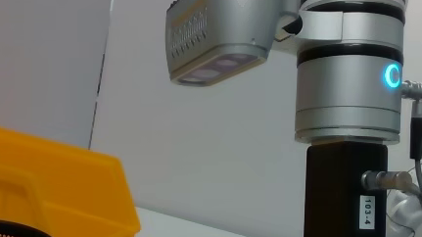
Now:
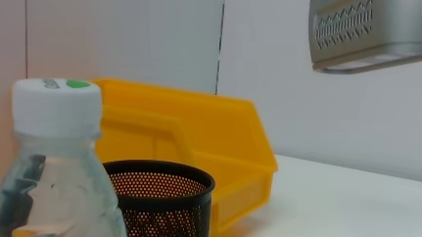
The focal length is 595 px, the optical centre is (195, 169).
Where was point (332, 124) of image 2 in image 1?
[203, 184]
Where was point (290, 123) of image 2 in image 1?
[162, 179]
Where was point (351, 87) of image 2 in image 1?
[223, 149]
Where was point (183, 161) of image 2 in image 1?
[34, 218]
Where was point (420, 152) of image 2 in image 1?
[283, 217]
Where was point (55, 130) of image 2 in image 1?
out of view
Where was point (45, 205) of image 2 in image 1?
out of view
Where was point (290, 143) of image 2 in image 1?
[161, 199]
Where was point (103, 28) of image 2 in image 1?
out of view
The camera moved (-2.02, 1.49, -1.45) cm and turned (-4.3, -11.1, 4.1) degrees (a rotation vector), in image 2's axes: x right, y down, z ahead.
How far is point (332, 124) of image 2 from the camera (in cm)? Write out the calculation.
In image 1: (203, 184)
Lens distortion: small
Without the rotation = (203, 184) rotated by (4.3, 11.1, -4.1) degrees = (320, 134)
Parallax in x = 320 − 332 = -12 px
Pixels from centre = 320 − 195 = 125 px
Depth = (focal length × move right − pixels from centre × move ahead) / parallax = (595 × (-2.02) − 125 × (-1.45)) / (-12) = (-1201.9 − (-181.25)) / (-12) = -1020.65 / (-12) = 85.1 cm
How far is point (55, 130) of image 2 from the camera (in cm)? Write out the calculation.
In image 1: out of view, so can't triangulate
Depth ≈ 20.8 cm
